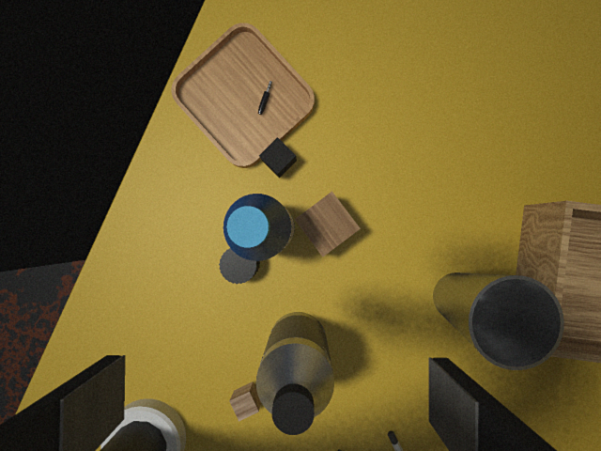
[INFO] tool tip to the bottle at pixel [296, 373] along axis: 13.9 cm.
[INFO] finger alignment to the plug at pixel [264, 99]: Left: 3.1 cm, up: 20.6 cm.
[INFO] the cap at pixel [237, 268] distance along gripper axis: 24.2 cm.
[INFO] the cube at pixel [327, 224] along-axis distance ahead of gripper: 22.0 cm.
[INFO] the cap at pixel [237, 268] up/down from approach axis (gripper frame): Up: 1.5 cm.
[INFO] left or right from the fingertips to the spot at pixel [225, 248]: Left.
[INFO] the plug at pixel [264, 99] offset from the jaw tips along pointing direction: 25.9 cm.
